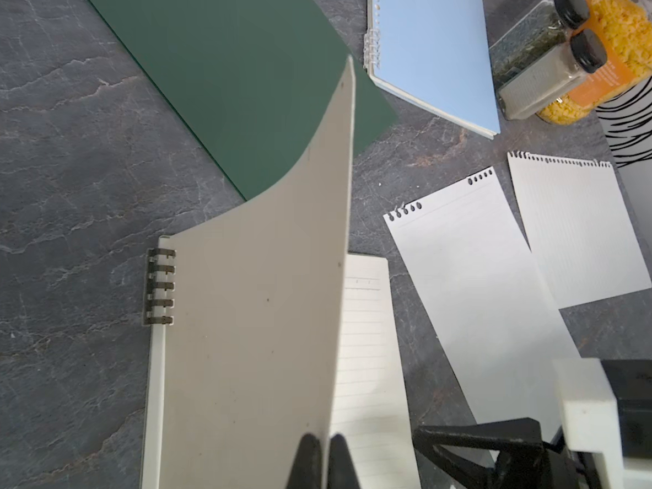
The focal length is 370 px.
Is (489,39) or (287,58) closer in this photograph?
(287,58)

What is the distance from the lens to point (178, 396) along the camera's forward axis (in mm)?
194

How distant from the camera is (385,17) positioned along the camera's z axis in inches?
15.67

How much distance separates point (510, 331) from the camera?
14.80 inches

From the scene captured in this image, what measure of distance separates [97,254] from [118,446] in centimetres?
10.3

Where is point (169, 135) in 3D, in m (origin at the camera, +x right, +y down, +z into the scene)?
(-0.112, -0.073, 0.263)

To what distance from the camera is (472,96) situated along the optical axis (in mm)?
438

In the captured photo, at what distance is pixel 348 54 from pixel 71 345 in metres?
0.325

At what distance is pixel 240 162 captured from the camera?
282 mm

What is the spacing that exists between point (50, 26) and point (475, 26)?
0.467 meters

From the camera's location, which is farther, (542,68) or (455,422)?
(542,68)

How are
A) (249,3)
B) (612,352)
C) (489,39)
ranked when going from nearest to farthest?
(249,3) < (612,352) < (489,39)

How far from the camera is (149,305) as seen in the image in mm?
229

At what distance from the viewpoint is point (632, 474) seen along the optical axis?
0.164 meters

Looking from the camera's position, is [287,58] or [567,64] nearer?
[287,58]

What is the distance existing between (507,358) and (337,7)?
37.2 centimetres

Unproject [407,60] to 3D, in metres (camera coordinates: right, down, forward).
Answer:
(0.088, -0.186, 0.398)

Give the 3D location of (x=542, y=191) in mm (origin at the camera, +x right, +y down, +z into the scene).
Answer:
(273, -63, 467)

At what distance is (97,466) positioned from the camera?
0.201m

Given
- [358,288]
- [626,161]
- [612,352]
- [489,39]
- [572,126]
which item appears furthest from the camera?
[626,161]

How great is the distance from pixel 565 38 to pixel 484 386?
1.196 feet

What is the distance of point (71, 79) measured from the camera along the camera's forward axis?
24.2 centimetres

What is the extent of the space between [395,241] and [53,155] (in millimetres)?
260
